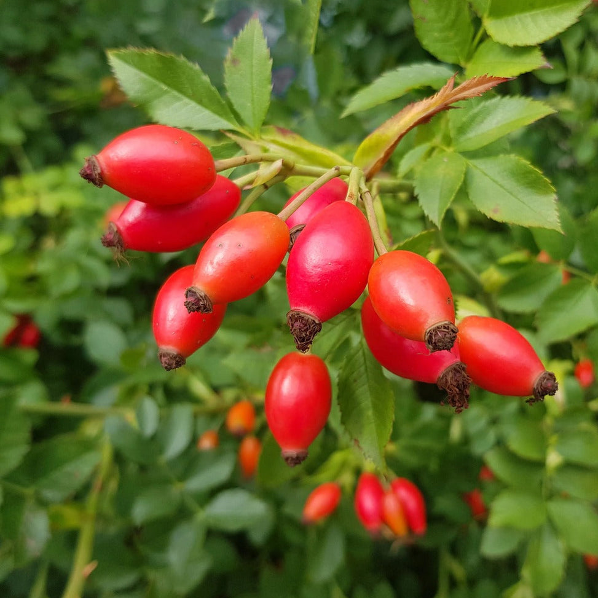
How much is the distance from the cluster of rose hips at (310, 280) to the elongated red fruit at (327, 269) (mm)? 3 mm
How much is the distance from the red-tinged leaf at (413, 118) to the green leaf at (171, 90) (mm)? 44 mm
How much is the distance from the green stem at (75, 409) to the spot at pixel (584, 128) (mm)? 185 mm
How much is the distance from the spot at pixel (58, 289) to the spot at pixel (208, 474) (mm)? 82 mm
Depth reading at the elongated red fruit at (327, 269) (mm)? 99 mm
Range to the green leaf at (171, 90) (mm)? 125 mm
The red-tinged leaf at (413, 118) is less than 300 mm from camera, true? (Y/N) Y
